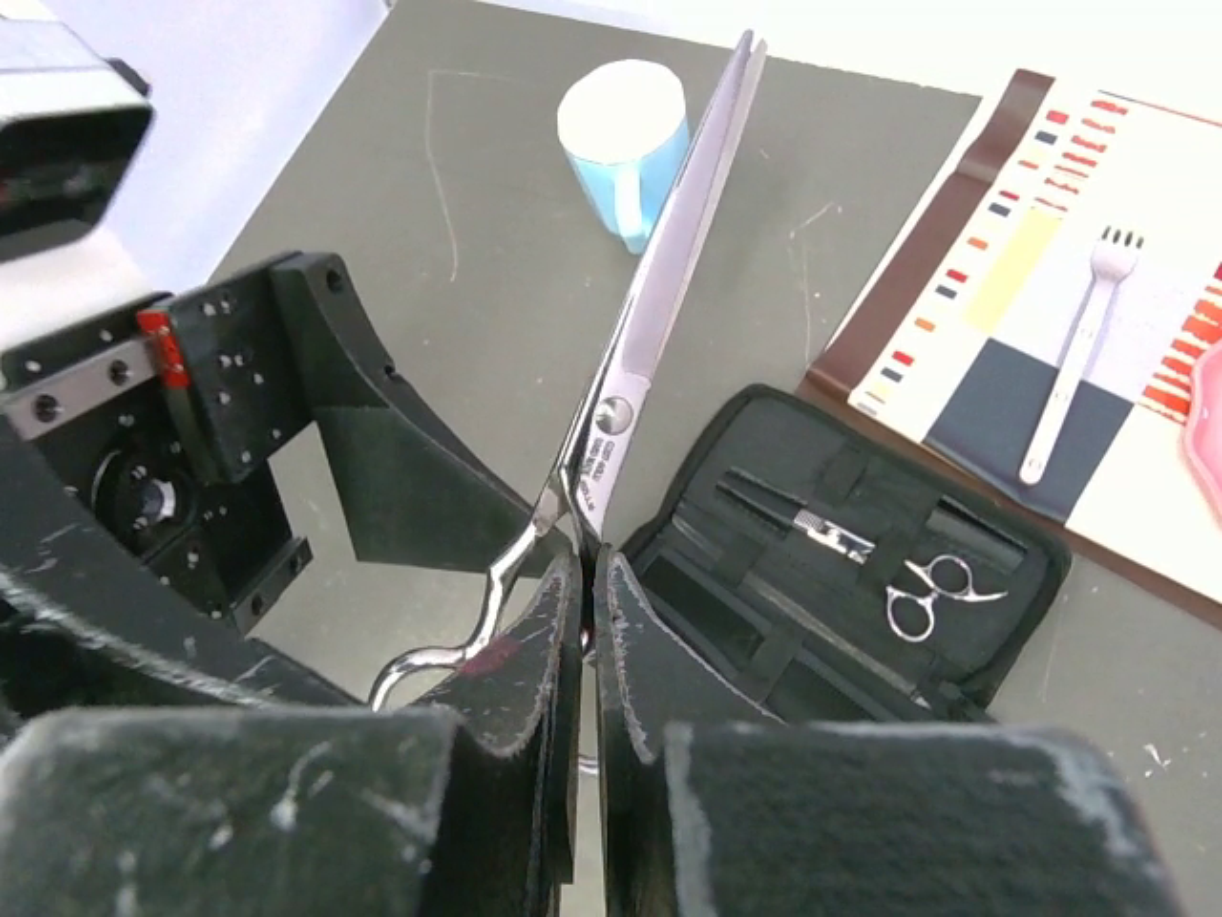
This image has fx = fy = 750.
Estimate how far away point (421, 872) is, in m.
0.029
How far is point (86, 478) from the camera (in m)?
0.172
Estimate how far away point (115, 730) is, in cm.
3.3
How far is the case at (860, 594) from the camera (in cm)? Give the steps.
Real span ≈ 21.9 cm
Edge pixels: (671, 489), (1005, 675)
Apparent span = √((1005 − 671)² + (675 − 489)²) = 382 px
Distance from the camera = focal length × real span / apparent span = 750 × 21.9 / 382 = 43.0 cm
